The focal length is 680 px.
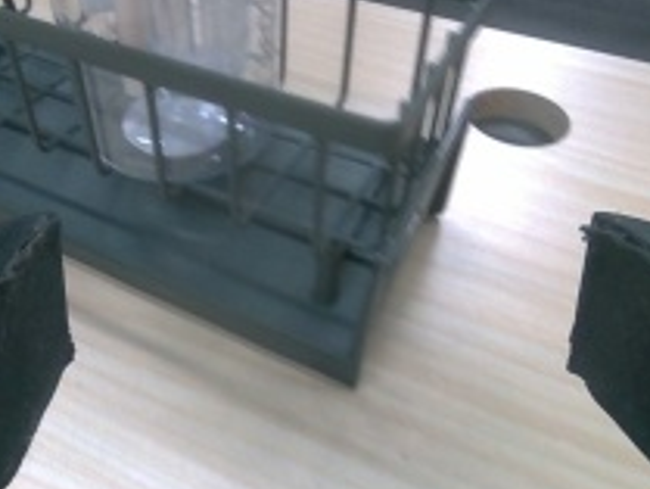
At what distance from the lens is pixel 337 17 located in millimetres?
407

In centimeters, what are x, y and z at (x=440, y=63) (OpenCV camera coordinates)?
(2.9, -4.7, 17.5)

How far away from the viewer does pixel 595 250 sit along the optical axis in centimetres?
9.5

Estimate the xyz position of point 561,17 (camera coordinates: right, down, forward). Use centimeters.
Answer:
(61.2, -59.5, 179.7)

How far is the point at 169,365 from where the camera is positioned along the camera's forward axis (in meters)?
0.23

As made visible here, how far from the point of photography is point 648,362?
3.43 inches

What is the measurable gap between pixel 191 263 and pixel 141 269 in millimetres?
19

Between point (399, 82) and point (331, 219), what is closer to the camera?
point (331, 219)

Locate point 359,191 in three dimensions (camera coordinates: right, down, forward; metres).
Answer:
(0.012, -0.019, 0.244)

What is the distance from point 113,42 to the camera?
0.18 metres

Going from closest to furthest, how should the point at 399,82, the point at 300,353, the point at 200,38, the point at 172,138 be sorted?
the point at 200,38 < the point at 172,138 < the point at 300,353 < the point at 399,82

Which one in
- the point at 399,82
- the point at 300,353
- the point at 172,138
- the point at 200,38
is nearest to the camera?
the point at 200,38

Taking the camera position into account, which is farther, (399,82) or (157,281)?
(399,82)

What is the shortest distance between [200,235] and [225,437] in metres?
0.07

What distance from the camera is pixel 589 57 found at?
392 millimetres

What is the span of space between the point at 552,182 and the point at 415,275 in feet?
0.29

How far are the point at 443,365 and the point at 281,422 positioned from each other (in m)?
0.06

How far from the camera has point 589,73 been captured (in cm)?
37.9

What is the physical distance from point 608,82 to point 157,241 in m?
0.26

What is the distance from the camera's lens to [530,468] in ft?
0.71

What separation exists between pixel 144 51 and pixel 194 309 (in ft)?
0.33

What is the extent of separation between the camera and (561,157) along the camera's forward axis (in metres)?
0.32

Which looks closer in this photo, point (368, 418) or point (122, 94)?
point (122, 94)
